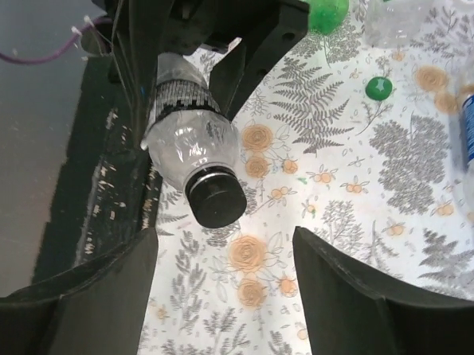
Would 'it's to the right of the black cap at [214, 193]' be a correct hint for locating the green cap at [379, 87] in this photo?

yes

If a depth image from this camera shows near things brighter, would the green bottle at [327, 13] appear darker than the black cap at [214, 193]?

yes

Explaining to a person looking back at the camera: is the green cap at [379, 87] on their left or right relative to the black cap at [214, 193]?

left

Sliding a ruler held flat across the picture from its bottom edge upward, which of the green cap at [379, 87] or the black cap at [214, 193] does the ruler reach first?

the black cap

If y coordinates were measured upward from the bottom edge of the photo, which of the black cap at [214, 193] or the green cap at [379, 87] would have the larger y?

the green cap

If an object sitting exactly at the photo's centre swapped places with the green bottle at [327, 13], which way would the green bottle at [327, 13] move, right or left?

left

